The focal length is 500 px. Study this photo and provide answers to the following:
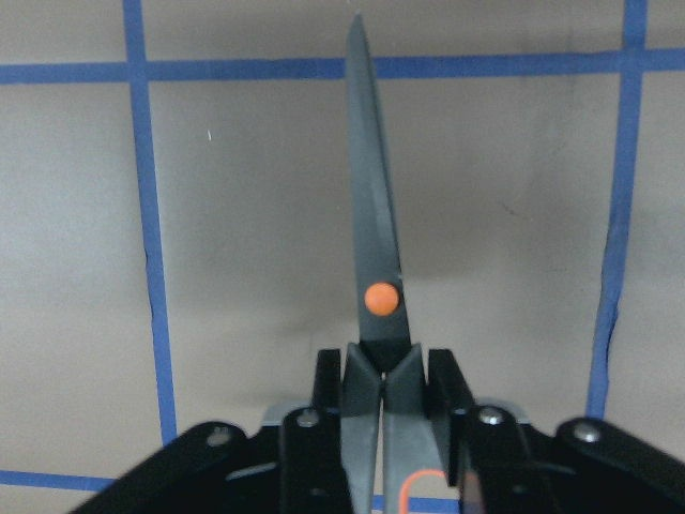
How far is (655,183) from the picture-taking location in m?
0.234

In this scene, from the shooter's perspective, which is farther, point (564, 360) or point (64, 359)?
point (64, 359)

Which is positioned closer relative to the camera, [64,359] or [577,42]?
[577,42]

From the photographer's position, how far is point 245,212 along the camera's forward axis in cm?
26.3

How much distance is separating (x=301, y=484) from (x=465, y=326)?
188 mm

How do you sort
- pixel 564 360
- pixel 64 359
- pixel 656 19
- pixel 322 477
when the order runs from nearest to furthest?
pixel 322 477 < pixel 656 19 < pixel 564 360 < pixel 64 359

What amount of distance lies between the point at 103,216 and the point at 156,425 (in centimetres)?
12.3

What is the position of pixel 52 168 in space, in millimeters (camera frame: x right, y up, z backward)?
(-162, 48, -271)

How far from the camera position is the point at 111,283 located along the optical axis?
27.5 cm

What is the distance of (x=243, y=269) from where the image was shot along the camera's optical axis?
0.878 ft

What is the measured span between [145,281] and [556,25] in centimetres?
24.4

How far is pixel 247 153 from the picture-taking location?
258mm

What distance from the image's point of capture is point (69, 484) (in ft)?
0.976

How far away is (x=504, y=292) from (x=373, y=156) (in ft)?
0.471

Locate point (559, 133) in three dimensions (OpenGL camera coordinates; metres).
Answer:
(0.103, 0.060, -0.241)

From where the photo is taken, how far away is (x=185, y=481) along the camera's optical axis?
0.297ft

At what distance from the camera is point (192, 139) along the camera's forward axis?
261 mm

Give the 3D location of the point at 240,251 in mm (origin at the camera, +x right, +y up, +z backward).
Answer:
(-57, 3, -266)

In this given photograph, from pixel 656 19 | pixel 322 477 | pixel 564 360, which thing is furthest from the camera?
pixel 564 360

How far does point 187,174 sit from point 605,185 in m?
0.213

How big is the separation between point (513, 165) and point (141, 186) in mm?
193

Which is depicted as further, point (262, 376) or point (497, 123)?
point (262, 376)

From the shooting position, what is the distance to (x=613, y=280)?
24.6 cm
